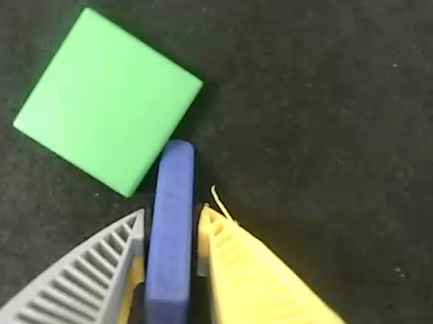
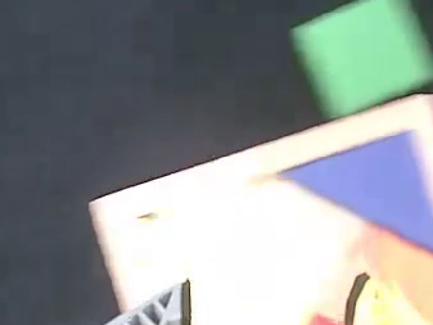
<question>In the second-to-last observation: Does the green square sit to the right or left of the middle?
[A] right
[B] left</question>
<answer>B</answer>
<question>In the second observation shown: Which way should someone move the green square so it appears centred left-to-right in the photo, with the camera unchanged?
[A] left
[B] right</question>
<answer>A</answer>
